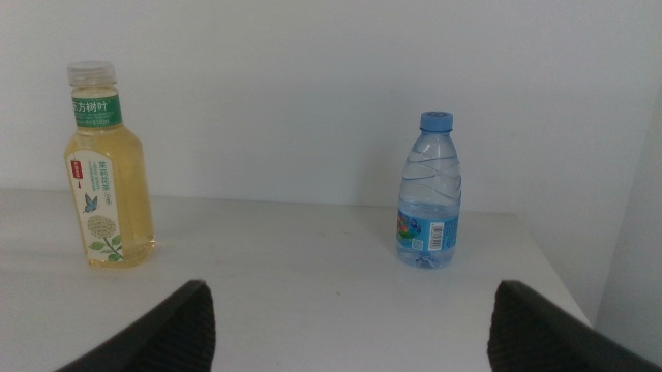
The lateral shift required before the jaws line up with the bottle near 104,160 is 22 cm to the left.
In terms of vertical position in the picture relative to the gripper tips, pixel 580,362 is further down.
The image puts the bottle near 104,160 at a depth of 44 cm.
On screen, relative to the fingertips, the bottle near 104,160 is higher.
